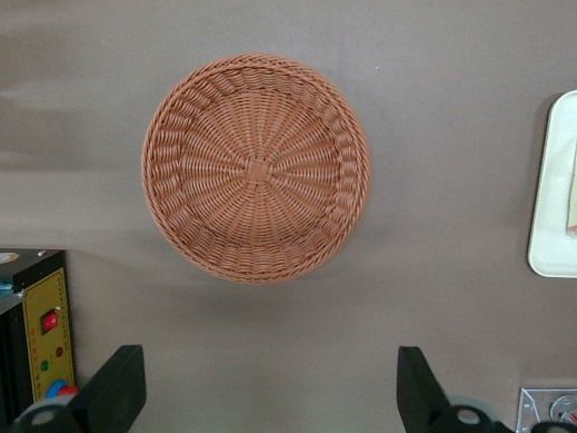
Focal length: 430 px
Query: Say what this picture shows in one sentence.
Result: It shows an overhead view of a grey surface with an empty round wicker basket, a black and yellow device, part of a white tray and two dark gripper fingers.
Query: Along the viewing direction, how far away is the surface at 558,86, in mm? Roughly is fine.
Result: Estimated at 573 mm.
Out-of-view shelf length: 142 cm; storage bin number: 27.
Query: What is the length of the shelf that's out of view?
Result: 142 cm
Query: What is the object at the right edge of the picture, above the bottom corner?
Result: It is a white tray with rounded corners, only partly in view.
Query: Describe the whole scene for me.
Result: A round, woven brown basket sits on a plain grey surface, seen from above. A black and yellow device with a red switch is at the lower left, and part of a white tray shows at the right edge. Two dark gripper fingers reach in from the bottom, and a clear object is partly visible in the lower right corner.
